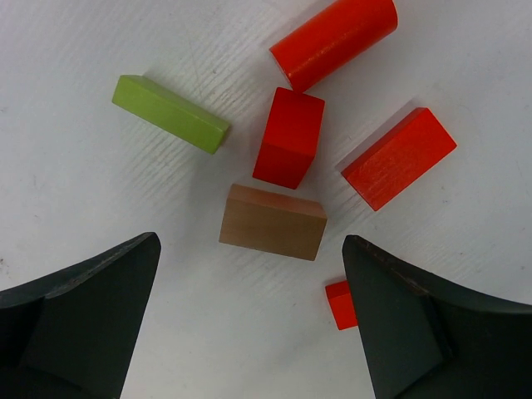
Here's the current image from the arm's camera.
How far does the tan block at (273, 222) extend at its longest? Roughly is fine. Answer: 5 centimeters.
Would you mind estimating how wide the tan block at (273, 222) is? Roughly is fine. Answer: 3 centimeters.
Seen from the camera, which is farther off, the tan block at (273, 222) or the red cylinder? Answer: The tan block.
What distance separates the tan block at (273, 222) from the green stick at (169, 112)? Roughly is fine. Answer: 7 centimeters.
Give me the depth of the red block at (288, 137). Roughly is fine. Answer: 15 centimeters.
